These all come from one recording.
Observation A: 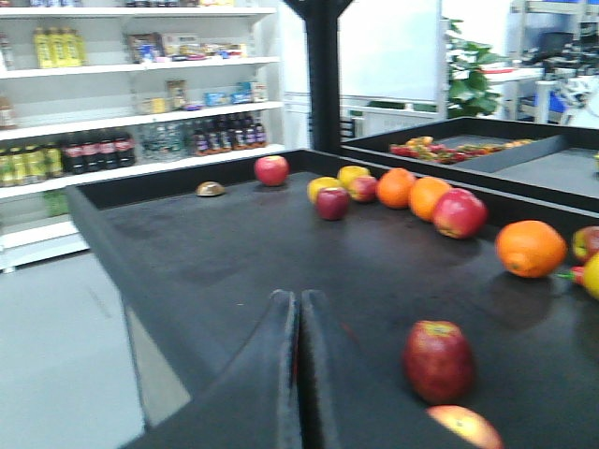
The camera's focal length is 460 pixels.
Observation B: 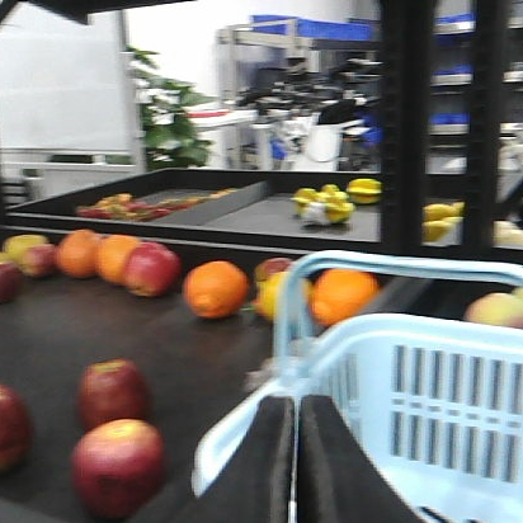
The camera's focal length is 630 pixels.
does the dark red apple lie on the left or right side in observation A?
Right.
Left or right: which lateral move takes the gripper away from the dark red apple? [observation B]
Right.
